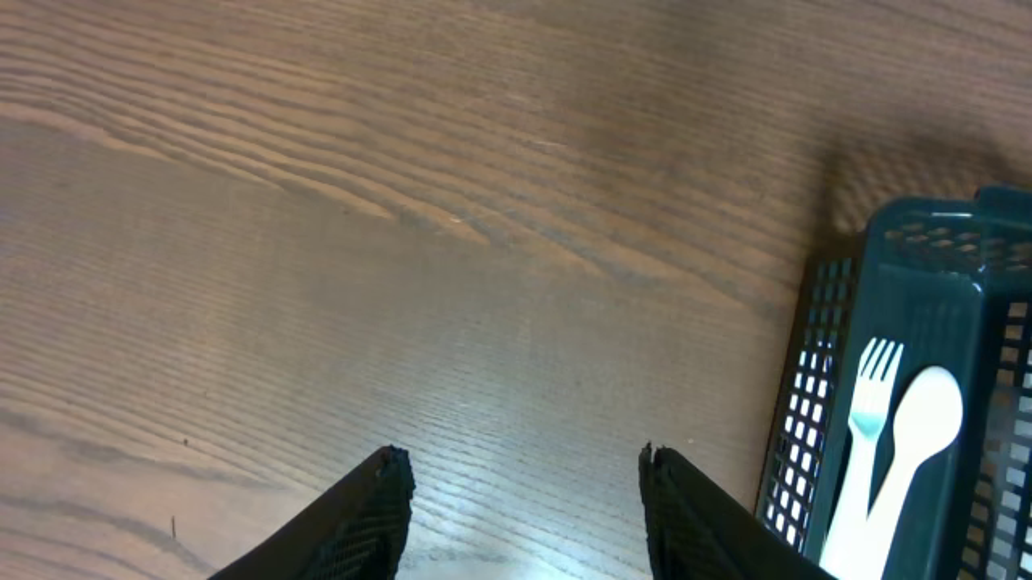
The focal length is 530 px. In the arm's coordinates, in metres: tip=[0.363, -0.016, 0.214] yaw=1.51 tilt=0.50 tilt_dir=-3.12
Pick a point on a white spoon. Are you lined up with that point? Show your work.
White spoon: pixel (929, 413)
Spot straight below the gripper: (535, 363)
Gap right in the image ≈ 0.226 m
Gap up in the image ≈ -0.024 m
Image right, in the arm's axes = (cos(yaw), sin(yaw)) = (cos(1.51), sin(1.51)) = (0.061, 0.998)
Image up, in the arm's axes = (-sin(yaw), cos(yaw)) = (-0.998, 0.061)
Move = gap right × image right + gap up × image up = 0.226 × (0.061, 0.998) + (-0.024) × (-0.998, 0.061) = (0.038, 0.224) m
New position = tip + move = (0.363, -0.016) + (0.038, 0.224) = (0.401, 0.208) m
Length of the move = √(0.038² + 0.224²) = 0.227 m
Lined up (within 0.02 m)? 0.227 ≥ 0.02, so no
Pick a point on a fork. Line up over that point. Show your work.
Fork: pixel (879, 360)
Spot straight below the gripper: (535, 363)
Gap right in the image ≈ 0.200 m
Gap up in the image ≈ 0.005 m
Image right, in the arm's axes = (cos(yaw), sin(yaw)) = (cos(1.51), sin(1.51)) = (0.061, 0.998)
Image up, in the arm's axes = (-sin(yaw), cos(yaw)) = (-0.998, 0.061)
Move = gap right × image right + gap up × image up = 0.200 × (0.061, 0.998) + 0.005 × (-0.998, 0.061) = (0.007, 0.200) m
New position = tip + move = (0.363, -0.016) + (0.007, 0.200) = (0.370, 0.184) m
Length of the move = √(0.007² + 0.200²) = 0.200 m
Lined up before the move (within 0.02 m)? 0.200 ≥ 0.02, so no
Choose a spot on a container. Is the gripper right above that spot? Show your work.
Container: pixel (923, 282)
Spot straight below the gripper: (535, 363)
Gap right in the image ≈ 0.225 m
Gap up in the image ≈ 0.051 m
Image right, in the arm's axes = (cos(yaw), sin(yaw)) = (cos(1.51), sin(1.51)) = (0.061, 0.998)
Image up, in the arm's axes = (-sin(yaw), cos(yaw)) = (-0.998, 0.061)
Move = gap right × image right + gap up × image up = 0.225 × (0.061, 0.998) + 0.051 × (-0.998, 0.061) = (-0.037, 0.228) m
New position = tip + move = (0.363, -0.016) + (-0.037, 0.228) = (0.326, 0.212) m
Length of the move = √((-0.037)² + 0.228²) = 0.231 m
Lined up (within 0.02 m)? 0.231 ≥ 0.02, so no
